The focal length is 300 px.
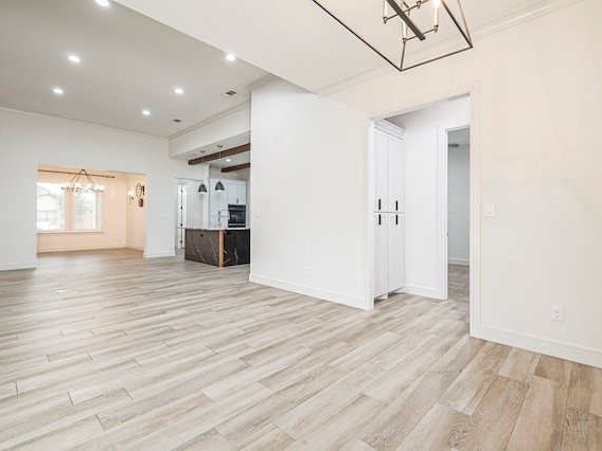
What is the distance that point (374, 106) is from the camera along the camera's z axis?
3561mm

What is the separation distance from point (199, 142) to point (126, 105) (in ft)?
5.66

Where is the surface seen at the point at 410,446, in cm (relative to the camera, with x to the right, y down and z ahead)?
(53, 108, 146)

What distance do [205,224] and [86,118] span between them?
4.49 m

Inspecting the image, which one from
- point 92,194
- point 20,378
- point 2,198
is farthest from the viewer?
point 92,194

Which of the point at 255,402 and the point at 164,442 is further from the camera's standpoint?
the point at 255,402

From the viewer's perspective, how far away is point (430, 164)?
4328 millimetres

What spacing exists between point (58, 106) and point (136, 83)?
248 centimetres

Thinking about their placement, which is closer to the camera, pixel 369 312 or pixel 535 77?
pixel 535 77

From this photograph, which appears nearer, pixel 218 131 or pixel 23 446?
pixel 23 446

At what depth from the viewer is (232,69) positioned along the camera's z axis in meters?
4.54

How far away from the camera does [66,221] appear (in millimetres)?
10246

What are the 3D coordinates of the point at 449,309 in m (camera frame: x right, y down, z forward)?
(1.84, 1.04, 3.69)

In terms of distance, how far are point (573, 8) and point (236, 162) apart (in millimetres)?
8962

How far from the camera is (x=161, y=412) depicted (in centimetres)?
171

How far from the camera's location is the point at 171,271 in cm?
633

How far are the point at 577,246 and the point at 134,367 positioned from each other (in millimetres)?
3526

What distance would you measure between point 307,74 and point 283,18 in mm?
1018

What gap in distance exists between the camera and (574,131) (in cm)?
234

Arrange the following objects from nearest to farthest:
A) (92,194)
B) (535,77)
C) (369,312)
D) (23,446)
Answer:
1. (23,446)
2. (535,77)
3. (369,312)
4. (92,194)

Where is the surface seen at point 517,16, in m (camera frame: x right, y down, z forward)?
(1.83, -1.77, 2.52)

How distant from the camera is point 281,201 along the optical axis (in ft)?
15.7

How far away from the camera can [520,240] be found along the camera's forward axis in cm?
259
